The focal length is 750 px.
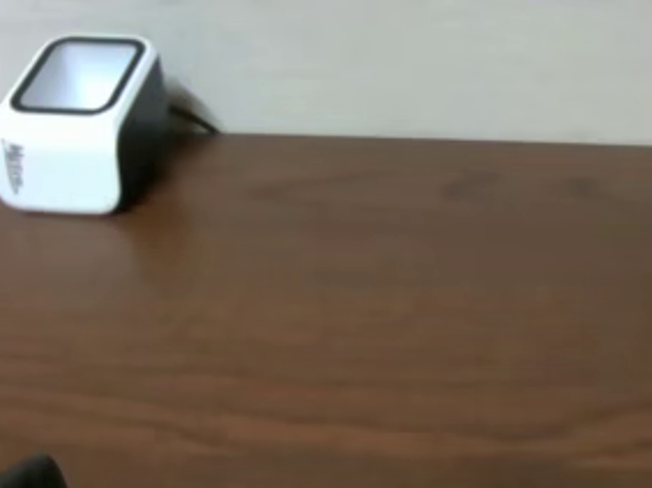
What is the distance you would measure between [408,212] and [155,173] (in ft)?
0.63

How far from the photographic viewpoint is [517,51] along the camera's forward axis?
551 millimetres

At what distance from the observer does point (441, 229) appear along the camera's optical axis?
474 millimetres

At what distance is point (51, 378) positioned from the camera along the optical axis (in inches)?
14.76

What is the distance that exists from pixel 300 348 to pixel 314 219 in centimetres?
13.5

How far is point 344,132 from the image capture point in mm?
608

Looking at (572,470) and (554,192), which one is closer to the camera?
(572,470)

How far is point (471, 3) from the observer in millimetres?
540

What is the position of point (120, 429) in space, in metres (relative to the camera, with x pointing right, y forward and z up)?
(-0.087, 0.341, -0.081)

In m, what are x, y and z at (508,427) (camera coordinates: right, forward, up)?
(0.080, 0.320, -0.081)

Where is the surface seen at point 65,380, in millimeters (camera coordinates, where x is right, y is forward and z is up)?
(-120, 372, -65)

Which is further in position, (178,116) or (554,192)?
(178,116)

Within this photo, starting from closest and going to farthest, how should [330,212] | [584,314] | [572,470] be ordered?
[572,470] → [584,314] → [330,212]

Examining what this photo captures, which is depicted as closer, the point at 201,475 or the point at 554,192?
the point at 201,475

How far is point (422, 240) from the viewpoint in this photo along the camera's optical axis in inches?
18.26

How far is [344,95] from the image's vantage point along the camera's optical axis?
59.3 centimetres

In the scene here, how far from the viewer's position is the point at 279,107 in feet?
1.99

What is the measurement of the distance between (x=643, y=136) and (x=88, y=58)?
41.3 centimetres

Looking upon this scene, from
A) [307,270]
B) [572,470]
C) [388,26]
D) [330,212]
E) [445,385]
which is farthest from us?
[388,26]

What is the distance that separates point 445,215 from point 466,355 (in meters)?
0.14

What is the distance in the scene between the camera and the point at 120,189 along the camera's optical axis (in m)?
0.50

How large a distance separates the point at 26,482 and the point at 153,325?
0.32 meters

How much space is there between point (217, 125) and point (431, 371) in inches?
13.35
